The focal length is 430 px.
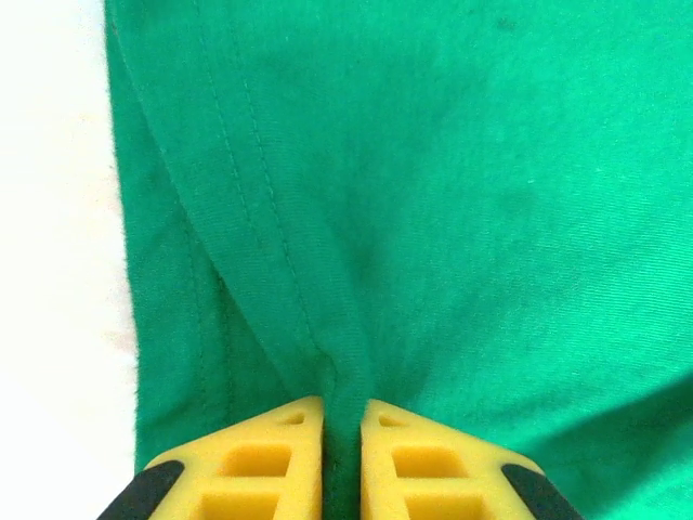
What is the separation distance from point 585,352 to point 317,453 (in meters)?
0.072

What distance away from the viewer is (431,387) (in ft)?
0.321

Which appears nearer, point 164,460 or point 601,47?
point 164,460

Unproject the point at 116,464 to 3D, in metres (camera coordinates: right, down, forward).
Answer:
(-0.053, 0.047, 0.100)

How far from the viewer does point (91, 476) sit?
0.099 m

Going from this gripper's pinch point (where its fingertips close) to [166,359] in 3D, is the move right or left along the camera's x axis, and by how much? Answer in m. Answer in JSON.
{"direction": "left", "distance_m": 0.041}

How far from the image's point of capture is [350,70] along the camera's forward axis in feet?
0.313

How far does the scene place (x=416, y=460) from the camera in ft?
0.236

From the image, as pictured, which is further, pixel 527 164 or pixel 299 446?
pixel 527 164

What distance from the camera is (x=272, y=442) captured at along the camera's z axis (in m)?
0.071

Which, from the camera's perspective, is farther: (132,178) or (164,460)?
(132,178)

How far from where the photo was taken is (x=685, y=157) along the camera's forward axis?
0.102 m

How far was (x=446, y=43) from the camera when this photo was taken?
9.6cm

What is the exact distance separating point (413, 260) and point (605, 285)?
47mm

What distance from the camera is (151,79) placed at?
92 mm

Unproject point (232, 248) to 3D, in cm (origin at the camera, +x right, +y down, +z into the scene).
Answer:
(-2.3, -0.3, 9.3)

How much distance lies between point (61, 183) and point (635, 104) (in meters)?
0.135

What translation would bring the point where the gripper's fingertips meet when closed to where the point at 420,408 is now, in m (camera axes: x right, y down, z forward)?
(0.018, -0.001, 0.005)

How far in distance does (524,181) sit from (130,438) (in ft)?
0.362

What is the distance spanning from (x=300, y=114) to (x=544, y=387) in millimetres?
86

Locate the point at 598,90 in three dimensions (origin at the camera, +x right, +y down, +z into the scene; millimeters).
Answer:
(62, -41, 101)

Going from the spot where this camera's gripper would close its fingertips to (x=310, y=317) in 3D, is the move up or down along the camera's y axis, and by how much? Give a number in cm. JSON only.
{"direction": "up", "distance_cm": 2.3}

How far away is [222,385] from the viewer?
9.7 centimetres

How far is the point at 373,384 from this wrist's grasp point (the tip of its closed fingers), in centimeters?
1.0

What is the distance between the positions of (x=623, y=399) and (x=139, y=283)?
122 millimetres
